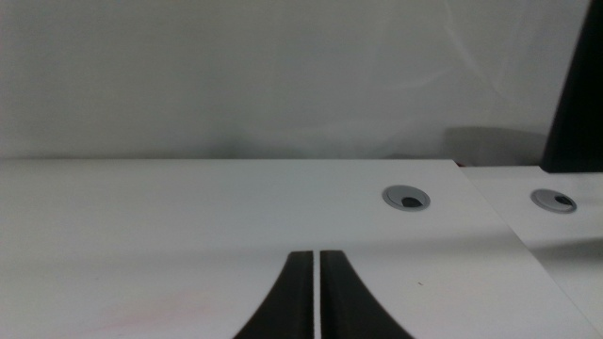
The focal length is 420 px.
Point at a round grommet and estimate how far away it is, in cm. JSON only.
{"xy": [405, 198], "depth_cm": 52.1}
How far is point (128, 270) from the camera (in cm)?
38.3
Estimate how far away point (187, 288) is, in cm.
36.6
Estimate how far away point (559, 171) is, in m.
0.428
